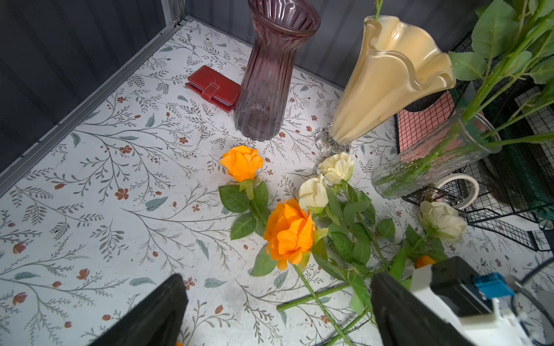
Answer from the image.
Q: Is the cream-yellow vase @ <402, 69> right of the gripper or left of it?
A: right
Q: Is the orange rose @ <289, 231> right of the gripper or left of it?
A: right
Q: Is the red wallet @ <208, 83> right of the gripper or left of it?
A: left
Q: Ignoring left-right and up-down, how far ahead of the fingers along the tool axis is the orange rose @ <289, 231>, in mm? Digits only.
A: 113
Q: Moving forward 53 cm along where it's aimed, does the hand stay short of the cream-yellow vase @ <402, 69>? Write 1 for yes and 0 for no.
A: 0
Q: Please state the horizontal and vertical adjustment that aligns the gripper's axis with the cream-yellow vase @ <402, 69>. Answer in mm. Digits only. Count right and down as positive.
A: (162, -87)
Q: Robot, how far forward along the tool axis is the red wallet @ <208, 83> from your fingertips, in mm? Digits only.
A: 381
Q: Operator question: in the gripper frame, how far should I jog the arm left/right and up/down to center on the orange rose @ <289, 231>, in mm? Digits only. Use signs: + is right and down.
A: (15, 73)
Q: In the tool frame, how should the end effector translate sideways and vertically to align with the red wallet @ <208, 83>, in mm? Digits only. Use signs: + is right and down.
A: (-142, -61)
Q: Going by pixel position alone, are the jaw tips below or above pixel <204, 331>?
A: above
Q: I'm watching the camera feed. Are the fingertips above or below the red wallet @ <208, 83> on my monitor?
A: below
